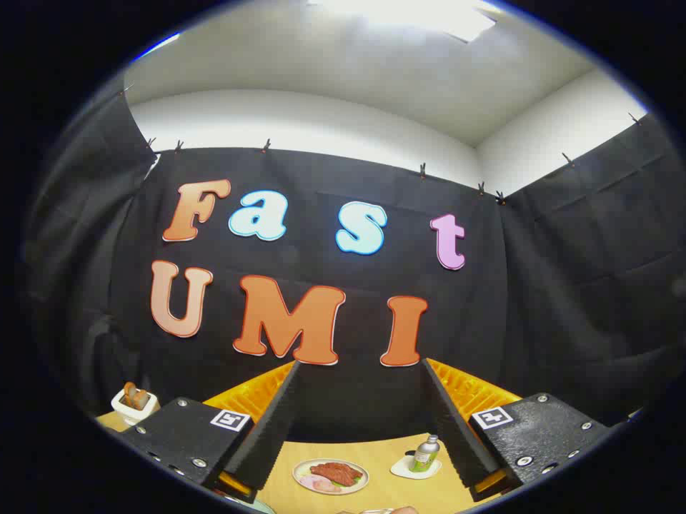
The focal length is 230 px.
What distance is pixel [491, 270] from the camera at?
Looks like 93.4 cm.
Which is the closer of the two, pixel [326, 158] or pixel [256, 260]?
Looks like pixel [256, 260].
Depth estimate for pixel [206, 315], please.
Roughly 70.4 cm from the viewpoint.
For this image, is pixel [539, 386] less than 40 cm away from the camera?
no
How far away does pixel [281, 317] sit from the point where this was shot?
The depth is 74.3 cm.
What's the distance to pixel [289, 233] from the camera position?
I'd say 84.6 cm.
